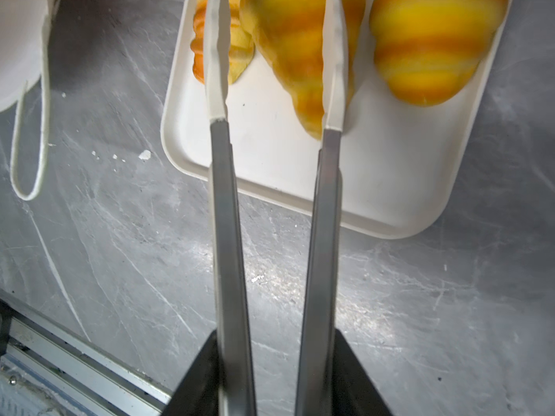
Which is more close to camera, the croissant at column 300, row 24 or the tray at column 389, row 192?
the croissant

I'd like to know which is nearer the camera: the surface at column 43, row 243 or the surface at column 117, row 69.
the surface at column 117, row 69

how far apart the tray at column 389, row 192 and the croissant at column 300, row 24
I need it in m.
0.116 m

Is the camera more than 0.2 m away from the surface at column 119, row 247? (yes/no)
yes

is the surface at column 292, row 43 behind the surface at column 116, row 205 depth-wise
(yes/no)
no

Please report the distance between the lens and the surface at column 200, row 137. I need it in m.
0.222 m

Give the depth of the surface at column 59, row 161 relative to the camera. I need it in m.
0.275 m

